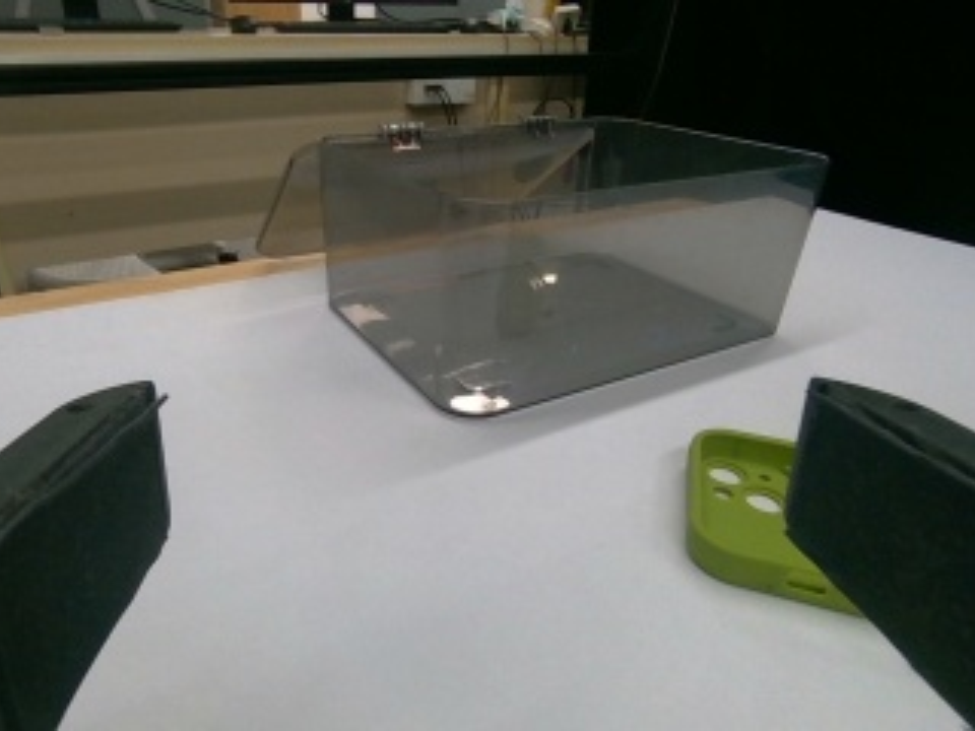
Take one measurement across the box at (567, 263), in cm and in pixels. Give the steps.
True span ≈ 25.4 cm
Edge pixels: (330, 280), (801, 247)
Apparent span = √((801 - 330)² + (280 - 247)²) = 472 px
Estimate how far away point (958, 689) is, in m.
0.068
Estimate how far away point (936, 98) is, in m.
1.096
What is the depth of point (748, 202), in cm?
31.2
